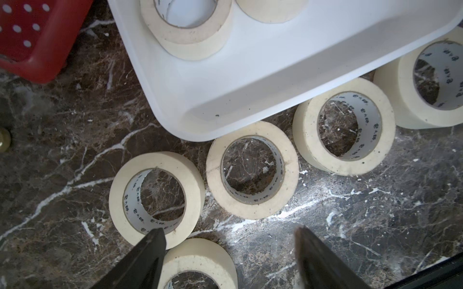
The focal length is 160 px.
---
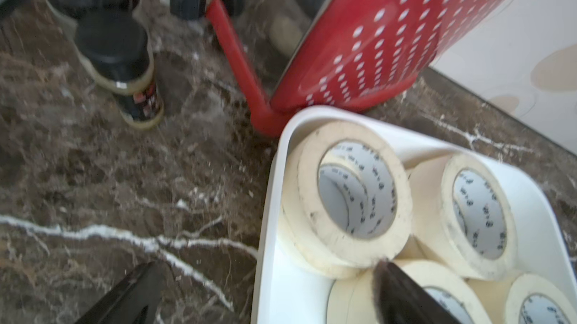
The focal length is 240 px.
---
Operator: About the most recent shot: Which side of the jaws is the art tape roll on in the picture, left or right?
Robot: right
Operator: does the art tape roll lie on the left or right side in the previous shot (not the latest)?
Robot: left
